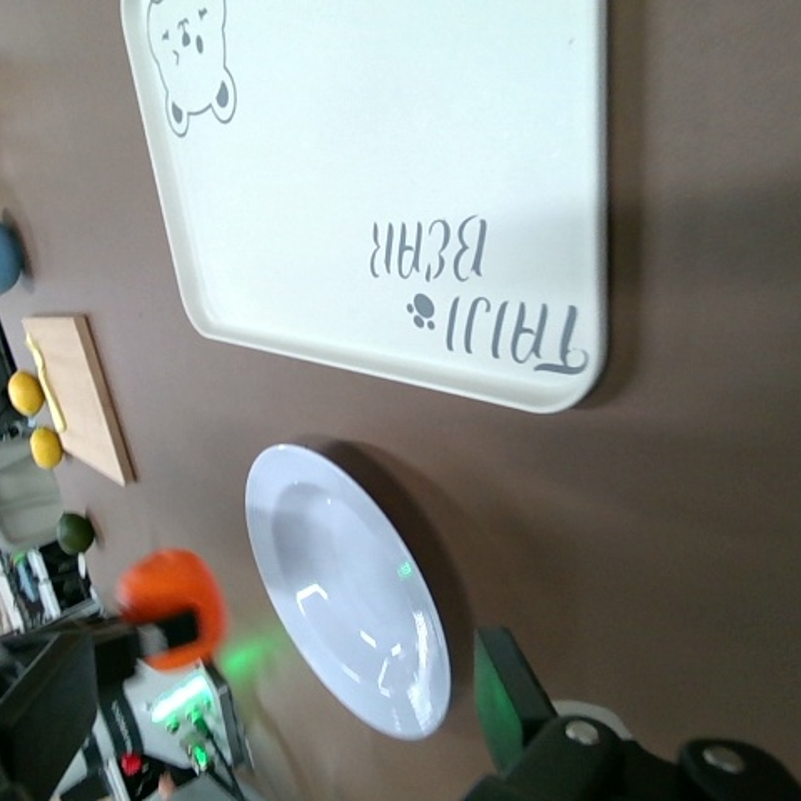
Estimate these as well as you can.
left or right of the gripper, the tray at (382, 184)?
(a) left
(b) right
b
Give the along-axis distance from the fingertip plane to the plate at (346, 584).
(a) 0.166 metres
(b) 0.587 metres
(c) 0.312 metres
c
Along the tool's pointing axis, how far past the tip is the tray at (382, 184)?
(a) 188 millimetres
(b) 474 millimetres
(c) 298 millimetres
a
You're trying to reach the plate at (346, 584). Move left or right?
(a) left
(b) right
b
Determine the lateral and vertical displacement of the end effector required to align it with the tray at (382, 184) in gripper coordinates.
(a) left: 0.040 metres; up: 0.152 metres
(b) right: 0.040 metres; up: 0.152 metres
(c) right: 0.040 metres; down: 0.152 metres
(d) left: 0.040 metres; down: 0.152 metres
b
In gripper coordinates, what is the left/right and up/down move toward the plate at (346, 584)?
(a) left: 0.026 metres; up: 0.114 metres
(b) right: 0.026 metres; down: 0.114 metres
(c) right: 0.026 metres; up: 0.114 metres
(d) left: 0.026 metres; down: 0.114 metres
b
